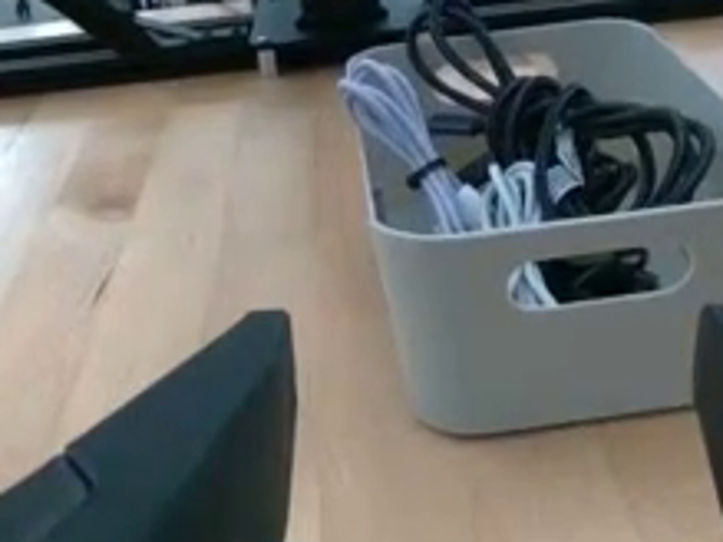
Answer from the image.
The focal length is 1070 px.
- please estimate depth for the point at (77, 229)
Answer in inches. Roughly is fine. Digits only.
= 22
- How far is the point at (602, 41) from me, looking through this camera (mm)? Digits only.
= 502
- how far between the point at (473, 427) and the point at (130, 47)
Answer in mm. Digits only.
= 461
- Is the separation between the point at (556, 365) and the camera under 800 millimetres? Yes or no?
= Yes.
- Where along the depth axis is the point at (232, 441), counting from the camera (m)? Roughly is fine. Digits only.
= 0.08
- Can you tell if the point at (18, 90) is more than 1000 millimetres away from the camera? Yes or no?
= No.
